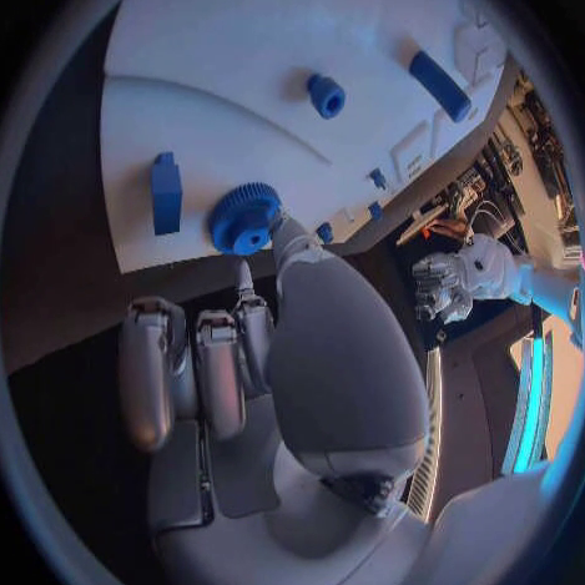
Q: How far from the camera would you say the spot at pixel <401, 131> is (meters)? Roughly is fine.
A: approx. 0.11 meters
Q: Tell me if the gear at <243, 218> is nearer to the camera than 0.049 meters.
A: no
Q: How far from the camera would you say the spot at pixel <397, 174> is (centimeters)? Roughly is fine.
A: approx. 19 centimeters
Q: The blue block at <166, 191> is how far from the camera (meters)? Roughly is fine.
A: approx. 0.05 meters
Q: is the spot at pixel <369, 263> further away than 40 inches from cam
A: yes
